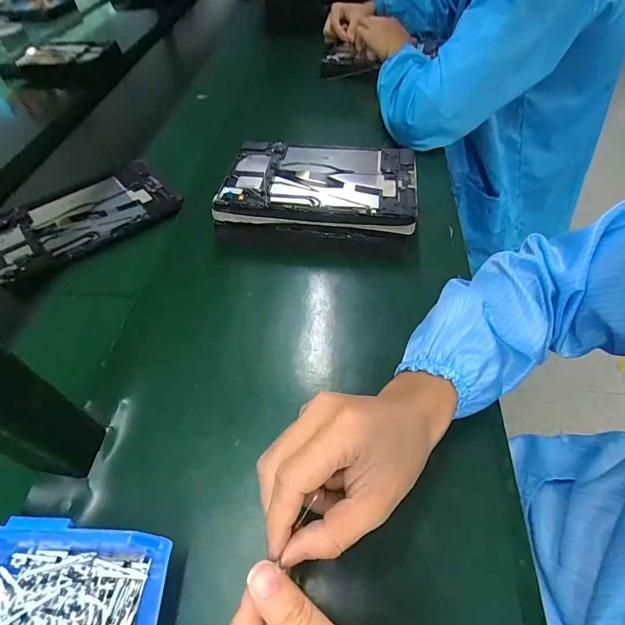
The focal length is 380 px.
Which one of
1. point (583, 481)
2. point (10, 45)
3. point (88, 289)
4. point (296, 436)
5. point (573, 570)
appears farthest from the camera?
point (10, 45)

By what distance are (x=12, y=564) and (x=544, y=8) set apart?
2.575 feet

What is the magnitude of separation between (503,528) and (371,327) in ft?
0.688

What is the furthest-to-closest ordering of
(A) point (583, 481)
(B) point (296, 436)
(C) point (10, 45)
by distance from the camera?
(C) point (10, 45), (A) point (583, 481), (B) point (296, 436)

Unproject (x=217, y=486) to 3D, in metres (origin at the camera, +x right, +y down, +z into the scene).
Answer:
(-0.079, 0.145, 0.320)

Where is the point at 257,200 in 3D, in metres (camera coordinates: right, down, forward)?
(-0.067, -0.136, 0.463)

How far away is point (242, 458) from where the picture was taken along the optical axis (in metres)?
0.332

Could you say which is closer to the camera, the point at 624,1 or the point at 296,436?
the point at 296,436

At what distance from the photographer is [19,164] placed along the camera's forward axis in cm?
57.0

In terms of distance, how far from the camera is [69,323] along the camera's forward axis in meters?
0.432

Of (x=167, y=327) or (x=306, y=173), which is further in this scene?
(x=306, y=173)

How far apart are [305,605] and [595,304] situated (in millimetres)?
298

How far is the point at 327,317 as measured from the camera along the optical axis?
0.422 m

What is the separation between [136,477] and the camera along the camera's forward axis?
0.325m

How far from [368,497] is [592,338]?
0.256 metres

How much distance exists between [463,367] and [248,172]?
36.0 cm

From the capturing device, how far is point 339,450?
208mm

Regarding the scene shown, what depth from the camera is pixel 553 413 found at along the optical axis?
45.09 inches

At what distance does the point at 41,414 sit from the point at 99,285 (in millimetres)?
203

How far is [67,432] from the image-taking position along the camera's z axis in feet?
1.044

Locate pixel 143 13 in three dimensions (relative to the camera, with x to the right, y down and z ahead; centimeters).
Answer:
(-58.7, -103.9, 133.2)

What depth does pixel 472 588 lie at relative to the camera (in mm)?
279

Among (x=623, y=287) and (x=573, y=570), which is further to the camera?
(x=573, y=570)
